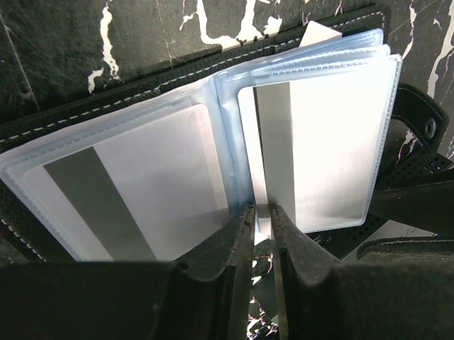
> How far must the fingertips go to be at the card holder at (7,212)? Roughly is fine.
10cm
